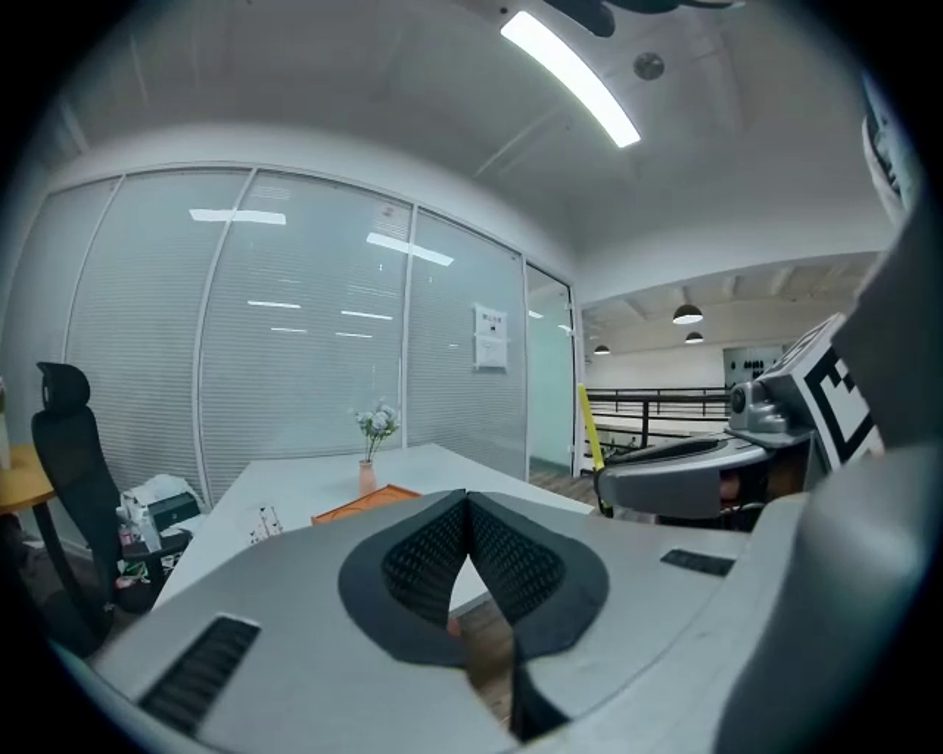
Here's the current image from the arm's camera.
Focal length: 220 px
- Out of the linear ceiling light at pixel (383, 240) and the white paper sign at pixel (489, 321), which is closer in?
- the linear ceiling light
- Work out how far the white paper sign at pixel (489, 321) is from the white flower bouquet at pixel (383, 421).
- around 128.2 cm
